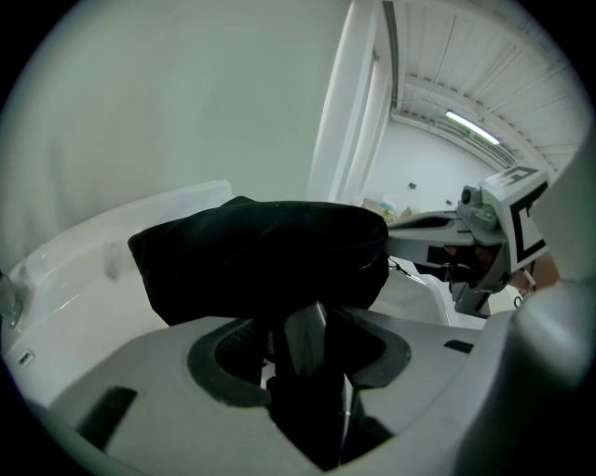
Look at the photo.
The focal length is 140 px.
As far as I can tell, the surface at (187, 159) is 31.0cm from the camera.
The 3D distance between the surface at (192, 141) and the surface at (425, 186) comes to 459.4cm.
distance from the surface at (187, 159) to the surface at (410, 219) is roughly 52.1cm
The surface at (410, 219) is at a depth of 15.0cm.
